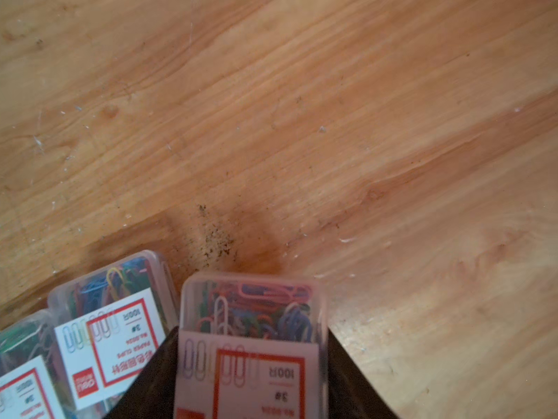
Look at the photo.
dist the point at 2,232 to the point at 354,117? [cm] Round it. Answer: It comes to 22 centimetres.
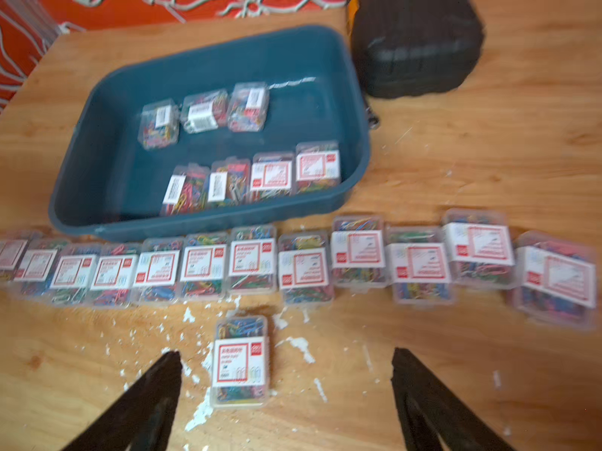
dist the point at 298,119 to the point at 353,377? [cm] Round it. Answer: It comes to 31 centimetres.
